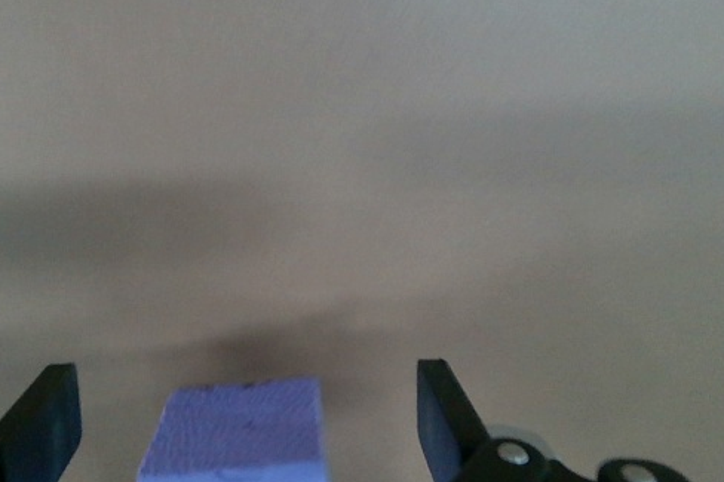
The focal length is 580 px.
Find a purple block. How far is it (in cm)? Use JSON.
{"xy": [238, 450], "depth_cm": 16.8}
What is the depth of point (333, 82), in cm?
20.2
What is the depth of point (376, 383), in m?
0.22
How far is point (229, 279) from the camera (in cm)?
21.5
